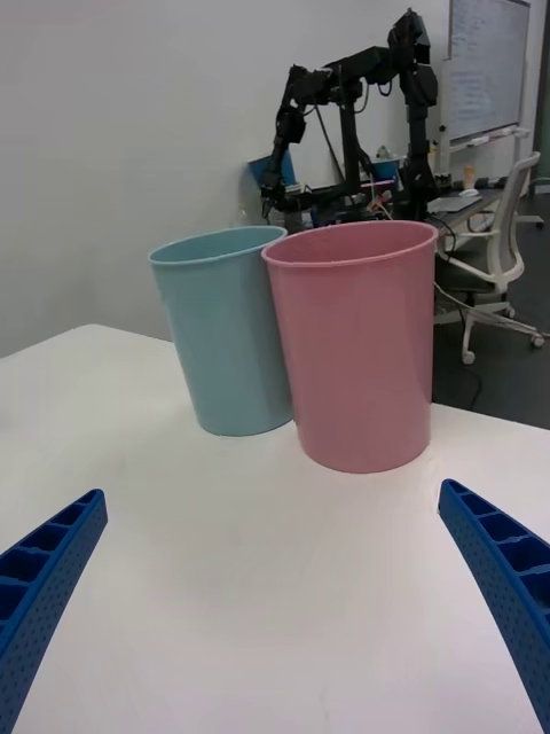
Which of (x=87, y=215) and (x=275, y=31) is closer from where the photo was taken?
(x=87, y=215)

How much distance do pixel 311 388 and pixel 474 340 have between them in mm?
2304

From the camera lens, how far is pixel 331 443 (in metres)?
0.46

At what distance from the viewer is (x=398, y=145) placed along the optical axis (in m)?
3.00

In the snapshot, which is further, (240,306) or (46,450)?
(46,450)

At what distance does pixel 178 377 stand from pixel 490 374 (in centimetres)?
183.9

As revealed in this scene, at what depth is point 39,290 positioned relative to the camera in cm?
147.8

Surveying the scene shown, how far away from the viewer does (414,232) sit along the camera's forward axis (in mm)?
447

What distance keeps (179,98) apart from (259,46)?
0.56m

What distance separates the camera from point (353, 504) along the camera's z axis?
42.5 cm

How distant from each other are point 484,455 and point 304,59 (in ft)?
7.96

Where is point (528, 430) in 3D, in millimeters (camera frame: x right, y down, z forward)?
(276, 64, 477)

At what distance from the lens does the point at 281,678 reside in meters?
0.30

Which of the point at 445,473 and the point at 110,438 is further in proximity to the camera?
the point at 110,438

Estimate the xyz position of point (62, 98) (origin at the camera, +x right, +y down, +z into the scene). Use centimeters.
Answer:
(-66.8, -87.6, 142.7)

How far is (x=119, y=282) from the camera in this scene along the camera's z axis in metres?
1.70

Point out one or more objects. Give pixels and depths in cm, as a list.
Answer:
- light blue bin [224, 334]: 48.7 cm
- pink bin [359, 345]: 39.1 cm

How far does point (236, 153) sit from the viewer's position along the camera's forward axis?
200.9cm
